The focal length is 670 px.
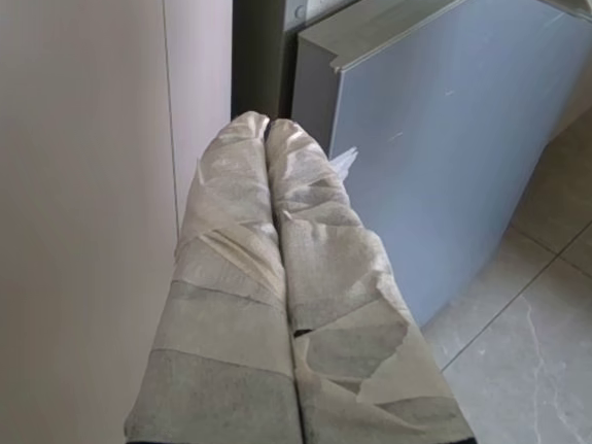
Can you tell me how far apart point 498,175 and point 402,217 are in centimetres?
29.8

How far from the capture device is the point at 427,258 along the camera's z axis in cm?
104.3

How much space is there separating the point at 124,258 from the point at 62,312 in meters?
0.073

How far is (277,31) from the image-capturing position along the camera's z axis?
55.0cm

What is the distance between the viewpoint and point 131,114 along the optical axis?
0.497m

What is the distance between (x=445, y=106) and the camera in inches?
28.57

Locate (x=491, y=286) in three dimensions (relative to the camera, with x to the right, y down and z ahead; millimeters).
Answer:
(388, 128, 1438)

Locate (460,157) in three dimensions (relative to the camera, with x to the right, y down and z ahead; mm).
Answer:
(201, -83, 871)

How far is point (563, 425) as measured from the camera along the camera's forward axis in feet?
4.173

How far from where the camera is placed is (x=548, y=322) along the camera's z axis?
1399mm

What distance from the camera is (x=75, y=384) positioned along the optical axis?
679mm

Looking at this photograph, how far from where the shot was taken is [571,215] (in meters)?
1.577

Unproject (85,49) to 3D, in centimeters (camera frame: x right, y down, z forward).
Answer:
(-13.9, -11.4, 42.5)

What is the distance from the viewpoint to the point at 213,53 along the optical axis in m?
0.531

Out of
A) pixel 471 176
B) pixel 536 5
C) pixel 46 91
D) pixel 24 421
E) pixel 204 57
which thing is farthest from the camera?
pixel 471 176

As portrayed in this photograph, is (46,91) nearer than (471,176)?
Yes

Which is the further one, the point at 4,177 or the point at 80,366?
the point at 80,366

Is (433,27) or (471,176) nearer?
(433,27)

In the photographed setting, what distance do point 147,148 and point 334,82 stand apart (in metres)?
0.159

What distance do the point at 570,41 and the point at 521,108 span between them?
0.112m

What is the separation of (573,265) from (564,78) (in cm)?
57.1

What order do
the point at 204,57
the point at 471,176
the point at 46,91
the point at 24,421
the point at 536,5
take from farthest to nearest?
the point at 471,176 → the point at 536,5 → the point at 24,421 → the point at 204,57 → the point at 46,91

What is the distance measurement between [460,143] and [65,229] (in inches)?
20.05
